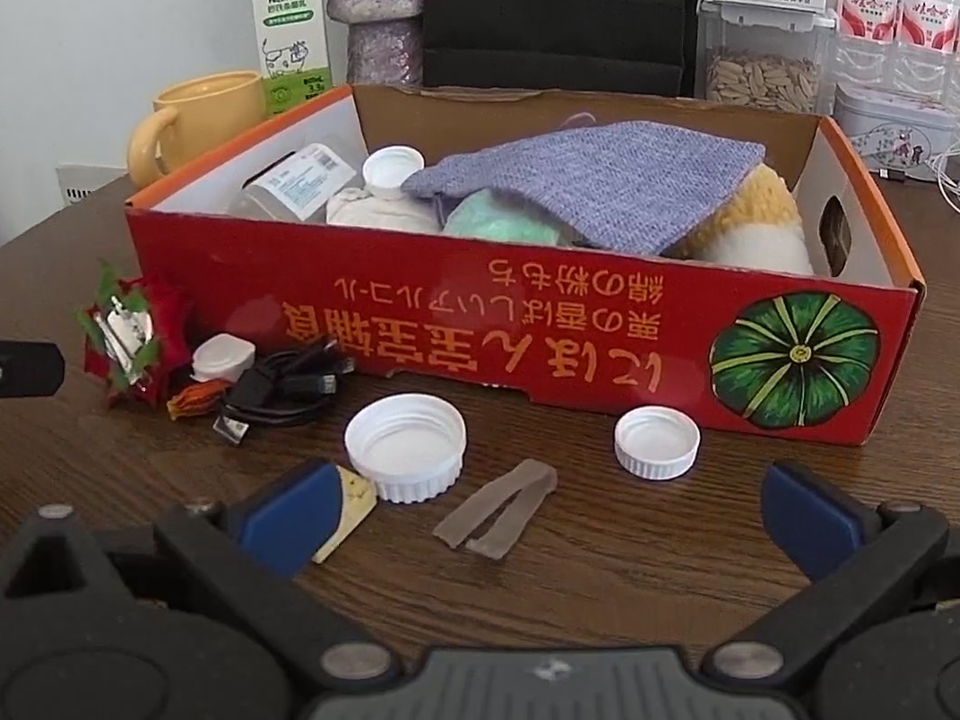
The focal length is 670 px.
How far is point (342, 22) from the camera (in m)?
0.61
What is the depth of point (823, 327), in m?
0.21
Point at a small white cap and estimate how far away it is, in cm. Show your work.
Pixel: (655, 443)
Edge pixels: (615, 443), (698, 443)
Size in the image = 698 - 615 = 83 px
Physical size ≈ 2.9 cm
Distance = focal length · physical size / size in the image = 670 · 2.9 / 83 = 23.4 cm
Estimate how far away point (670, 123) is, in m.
0.40
